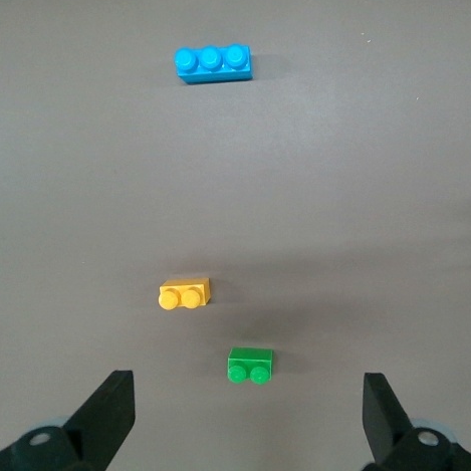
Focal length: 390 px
After rotating the image 180 degrees, would the yellow block at (190, 292) be shown higher than the green two-stud brick at (250, 363)?
=> No
Taking image rows numbered from the top, is the row of the green two-stud brick at (250, 363) minus the row of the yellow block at (190, 292) positive or negative?
=> Positive
